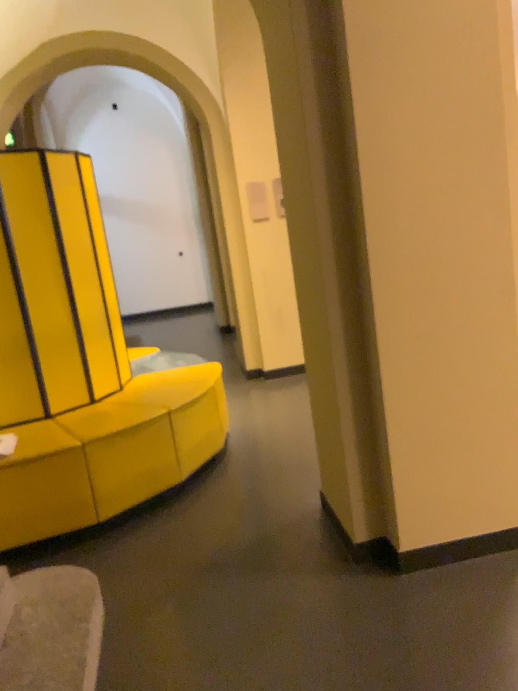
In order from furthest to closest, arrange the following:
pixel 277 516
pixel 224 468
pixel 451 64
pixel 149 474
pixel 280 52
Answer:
pixel 224 468 > pixel 149 474 > pixel 277 516 > pixel 280 52 > pixel 451 64

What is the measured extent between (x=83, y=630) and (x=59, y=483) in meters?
1.02

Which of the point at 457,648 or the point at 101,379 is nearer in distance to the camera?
the point at 457,648

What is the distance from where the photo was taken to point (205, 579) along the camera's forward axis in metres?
2.61

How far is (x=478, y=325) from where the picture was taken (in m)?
2.36

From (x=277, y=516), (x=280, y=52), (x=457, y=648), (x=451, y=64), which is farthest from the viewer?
(x=277, y=516)

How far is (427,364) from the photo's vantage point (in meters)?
2.35

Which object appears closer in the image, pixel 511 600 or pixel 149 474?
pixel 511 600

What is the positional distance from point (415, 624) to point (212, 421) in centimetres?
187

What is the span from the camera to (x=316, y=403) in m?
2.88

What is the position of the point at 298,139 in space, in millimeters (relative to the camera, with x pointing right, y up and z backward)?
(148, 763, -2389)

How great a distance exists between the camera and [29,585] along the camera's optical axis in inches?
97.7

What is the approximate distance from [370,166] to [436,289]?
0.49m

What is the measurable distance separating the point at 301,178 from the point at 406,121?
17.0 inches

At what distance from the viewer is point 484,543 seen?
2.52 metres

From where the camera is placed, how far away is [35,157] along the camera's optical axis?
3.43m

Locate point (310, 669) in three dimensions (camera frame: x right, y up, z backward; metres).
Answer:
(0.16, -1.02, -2.03)

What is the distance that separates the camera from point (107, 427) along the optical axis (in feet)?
10.5

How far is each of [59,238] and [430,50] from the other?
88.8 inches

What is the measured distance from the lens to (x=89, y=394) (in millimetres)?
3829

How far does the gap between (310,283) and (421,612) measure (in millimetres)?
1259

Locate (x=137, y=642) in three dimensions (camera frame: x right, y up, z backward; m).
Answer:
(-0.43, -1.05, -2.28)

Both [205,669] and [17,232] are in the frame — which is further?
[17,232]
